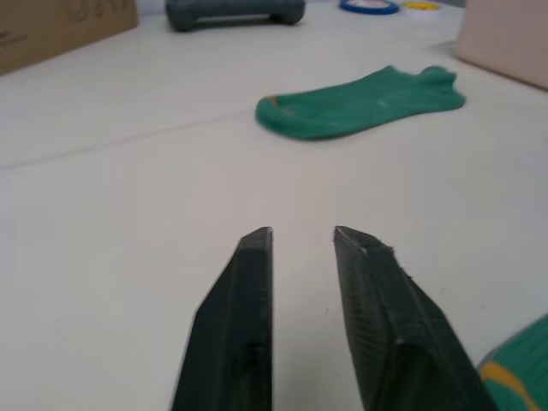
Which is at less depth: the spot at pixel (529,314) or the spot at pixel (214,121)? the spot at pixel (529,314)
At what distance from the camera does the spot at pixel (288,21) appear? 53.3 cm
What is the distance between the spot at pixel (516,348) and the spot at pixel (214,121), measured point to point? 22.5 cm
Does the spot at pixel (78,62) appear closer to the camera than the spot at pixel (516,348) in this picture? no
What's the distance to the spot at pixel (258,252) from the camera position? 7.5 cm
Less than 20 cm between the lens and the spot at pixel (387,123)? no
